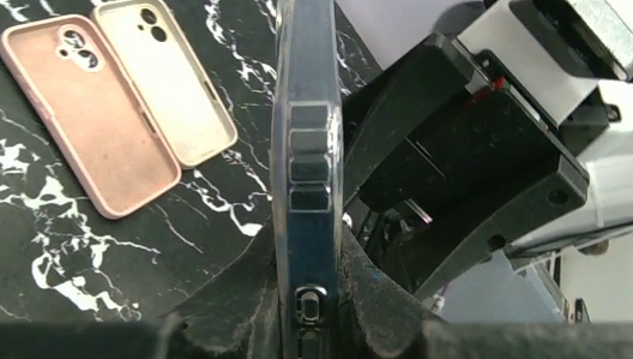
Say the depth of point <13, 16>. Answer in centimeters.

36.4

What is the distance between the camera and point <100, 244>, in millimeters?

361

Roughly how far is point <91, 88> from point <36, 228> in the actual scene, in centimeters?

11.5

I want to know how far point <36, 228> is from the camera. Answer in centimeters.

33.3

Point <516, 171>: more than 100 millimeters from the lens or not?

yes

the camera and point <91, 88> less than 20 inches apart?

yes

